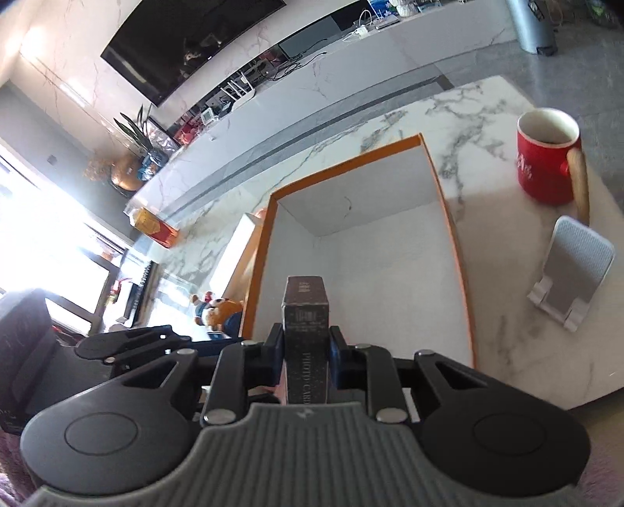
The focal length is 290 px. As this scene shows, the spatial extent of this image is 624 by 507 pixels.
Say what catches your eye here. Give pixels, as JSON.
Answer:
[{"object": "grey phone stand", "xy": [573, 268]}, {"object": "marble table", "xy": [487, 362]}, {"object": "red mug", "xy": [546, 155]}]

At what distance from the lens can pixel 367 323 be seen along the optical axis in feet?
0.973

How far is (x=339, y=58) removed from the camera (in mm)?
1317

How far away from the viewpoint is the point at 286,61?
1548mm

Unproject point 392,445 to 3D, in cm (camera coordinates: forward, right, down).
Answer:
(4.7, 1.6, 3.5)

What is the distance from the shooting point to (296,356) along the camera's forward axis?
0.381 ft

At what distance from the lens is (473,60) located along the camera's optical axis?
106.1 centimetres

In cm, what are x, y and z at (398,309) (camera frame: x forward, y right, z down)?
(28.4, 8.7, 4.5)

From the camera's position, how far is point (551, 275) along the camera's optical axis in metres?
0.206

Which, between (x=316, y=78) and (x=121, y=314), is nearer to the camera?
(x=121, y=314)

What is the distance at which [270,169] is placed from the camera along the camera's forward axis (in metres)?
0.643

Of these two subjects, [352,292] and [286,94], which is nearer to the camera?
[352,292]

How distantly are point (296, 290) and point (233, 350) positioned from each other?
45mm

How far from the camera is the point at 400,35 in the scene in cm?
109.2

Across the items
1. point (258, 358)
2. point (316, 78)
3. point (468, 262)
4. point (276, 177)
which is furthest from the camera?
point (316, 78)

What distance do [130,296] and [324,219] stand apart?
640mm

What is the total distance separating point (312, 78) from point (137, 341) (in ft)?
5.640

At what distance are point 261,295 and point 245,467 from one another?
0.914 feet
